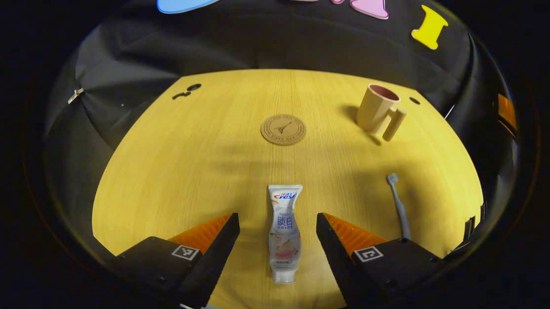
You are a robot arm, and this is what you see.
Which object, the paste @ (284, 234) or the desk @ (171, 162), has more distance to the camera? The desk lies farther out.
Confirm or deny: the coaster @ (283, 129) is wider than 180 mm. no
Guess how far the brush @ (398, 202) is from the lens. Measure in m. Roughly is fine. That's 0.20 m.
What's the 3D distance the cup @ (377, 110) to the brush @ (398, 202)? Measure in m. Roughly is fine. Straight line: 0.20 m.
